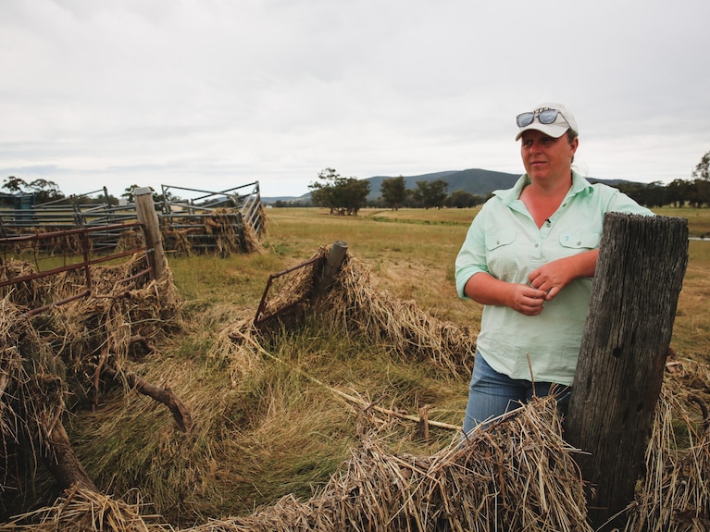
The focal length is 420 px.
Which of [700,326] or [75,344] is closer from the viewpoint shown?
[75,344]

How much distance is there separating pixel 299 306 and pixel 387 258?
8528mm

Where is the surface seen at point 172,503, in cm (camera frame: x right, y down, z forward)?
(-111, 145, 262)

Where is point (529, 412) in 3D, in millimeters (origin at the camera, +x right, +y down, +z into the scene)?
(635, 533, 1526)

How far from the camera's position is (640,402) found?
60.6 inches

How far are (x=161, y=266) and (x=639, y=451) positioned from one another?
204 inches

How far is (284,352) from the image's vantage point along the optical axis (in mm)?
4355

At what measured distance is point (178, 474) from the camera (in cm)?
277

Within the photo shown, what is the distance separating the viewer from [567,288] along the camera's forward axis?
168 cm

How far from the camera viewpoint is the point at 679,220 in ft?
4.63

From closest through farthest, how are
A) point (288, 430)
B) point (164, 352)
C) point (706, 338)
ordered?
point (288, 430)
point (164, 352)
point (706, 338)

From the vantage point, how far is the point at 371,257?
13.3 m

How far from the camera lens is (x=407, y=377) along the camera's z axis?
4.18m

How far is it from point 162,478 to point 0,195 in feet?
68.6

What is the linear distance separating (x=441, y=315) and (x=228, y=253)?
763 cm

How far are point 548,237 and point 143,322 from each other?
4.40m

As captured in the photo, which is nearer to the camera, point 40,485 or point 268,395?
point 40,485

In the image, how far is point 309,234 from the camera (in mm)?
20858

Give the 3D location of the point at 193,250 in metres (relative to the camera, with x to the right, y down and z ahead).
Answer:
(-4.74, -0.46, 12.64)

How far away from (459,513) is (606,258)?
3.38 feet

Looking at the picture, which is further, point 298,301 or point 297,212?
point 297,212

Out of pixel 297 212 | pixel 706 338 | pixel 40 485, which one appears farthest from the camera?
pixel 297 212

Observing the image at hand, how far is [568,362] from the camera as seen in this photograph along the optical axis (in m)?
1.67
